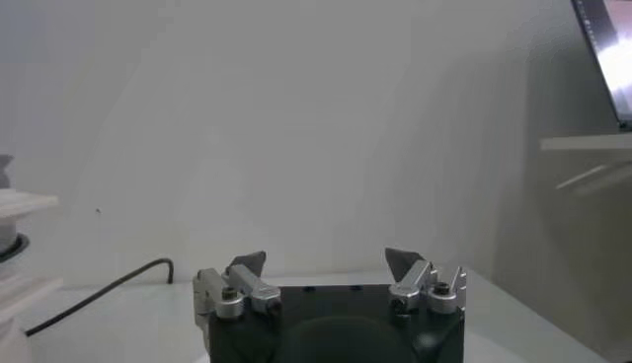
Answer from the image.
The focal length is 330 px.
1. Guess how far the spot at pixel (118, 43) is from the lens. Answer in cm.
around 51.4 cm
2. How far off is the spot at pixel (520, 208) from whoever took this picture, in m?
around 0.574 m
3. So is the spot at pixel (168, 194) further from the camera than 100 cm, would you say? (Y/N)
N
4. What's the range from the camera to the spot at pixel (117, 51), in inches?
around 20.3 in
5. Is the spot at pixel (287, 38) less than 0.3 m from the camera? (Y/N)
N
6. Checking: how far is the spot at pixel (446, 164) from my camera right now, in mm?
around 560 mm
